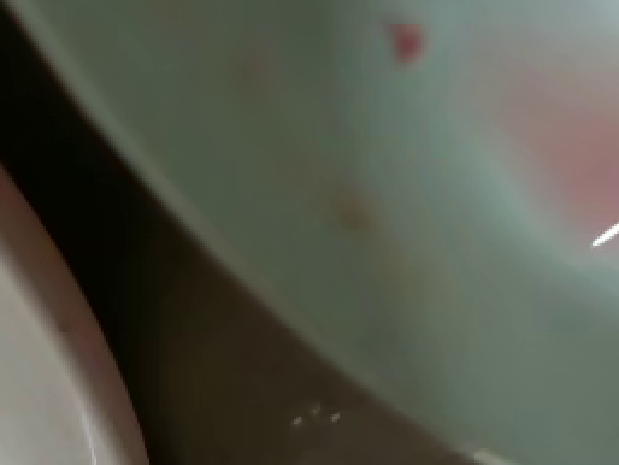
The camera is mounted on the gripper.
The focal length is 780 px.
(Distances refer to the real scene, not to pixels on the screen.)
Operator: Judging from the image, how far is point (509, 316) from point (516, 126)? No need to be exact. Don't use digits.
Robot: Nineteen millimetres.
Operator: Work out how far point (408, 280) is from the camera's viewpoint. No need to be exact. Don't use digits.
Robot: Seventy-seven millimetres.
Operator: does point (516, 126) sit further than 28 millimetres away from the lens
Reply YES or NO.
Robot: YES.
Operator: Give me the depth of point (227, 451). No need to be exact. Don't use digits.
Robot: Eighty-eight millimetres.
